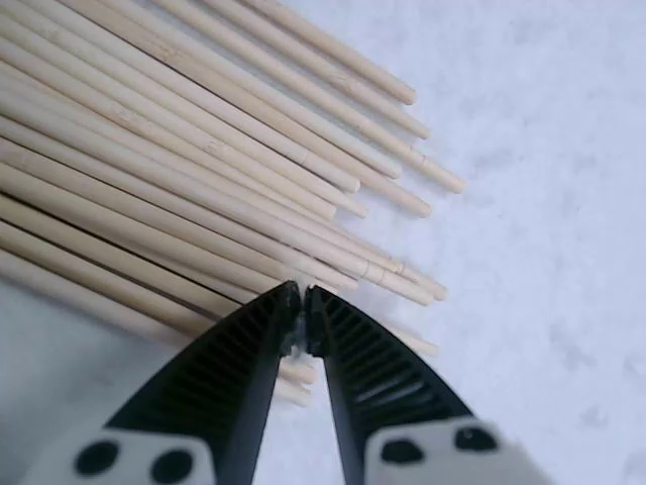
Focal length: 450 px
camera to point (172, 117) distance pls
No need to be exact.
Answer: 13 centimetres
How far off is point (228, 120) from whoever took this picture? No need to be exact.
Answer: 14 centimetres
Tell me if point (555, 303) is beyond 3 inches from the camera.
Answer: yes
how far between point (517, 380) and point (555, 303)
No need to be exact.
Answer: 3 centimetres
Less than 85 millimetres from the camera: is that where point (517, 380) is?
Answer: no
